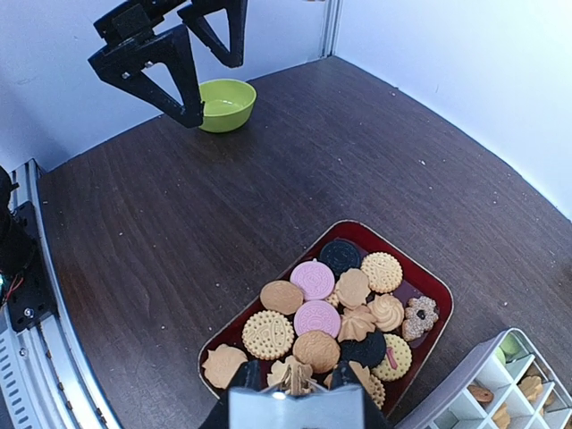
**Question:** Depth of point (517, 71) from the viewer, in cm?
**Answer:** about 39.9 centimeters

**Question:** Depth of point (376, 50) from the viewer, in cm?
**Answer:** about 61.8 centimeters

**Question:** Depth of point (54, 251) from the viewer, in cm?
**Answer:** about 30.6 centimeters

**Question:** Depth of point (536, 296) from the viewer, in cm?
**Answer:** about 31.3 centimeters

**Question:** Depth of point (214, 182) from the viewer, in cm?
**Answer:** about 39.4 centimeters

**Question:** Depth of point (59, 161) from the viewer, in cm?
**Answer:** about 44.3 centimeters

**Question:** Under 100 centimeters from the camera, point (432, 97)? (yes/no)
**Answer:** yes

